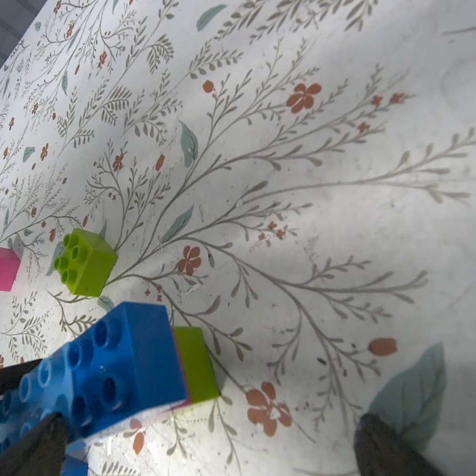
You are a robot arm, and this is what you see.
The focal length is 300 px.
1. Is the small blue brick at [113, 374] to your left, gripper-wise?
Yes
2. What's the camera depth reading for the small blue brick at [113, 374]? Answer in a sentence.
The image puts the small blue brick at [113, 374] at a depth of 3.5 inches.
